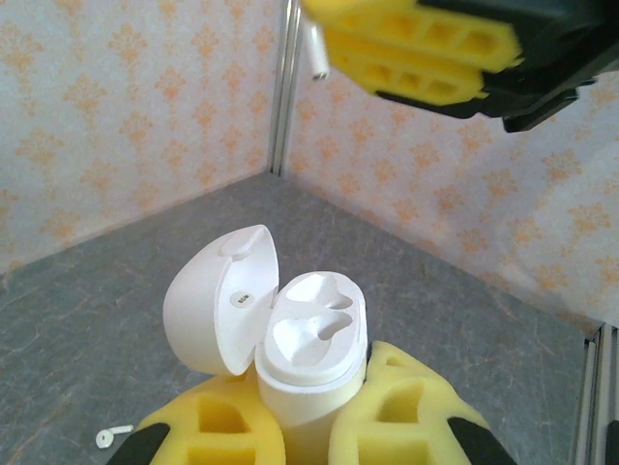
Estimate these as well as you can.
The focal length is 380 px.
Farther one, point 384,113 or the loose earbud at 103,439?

point 384,113

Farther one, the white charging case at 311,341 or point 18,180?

point 18,180

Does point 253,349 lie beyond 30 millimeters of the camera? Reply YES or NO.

YES

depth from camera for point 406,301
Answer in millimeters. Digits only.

608

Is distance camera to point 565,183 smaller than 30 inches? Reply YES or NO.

YES

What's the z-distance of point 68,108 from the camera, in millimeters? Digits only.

518

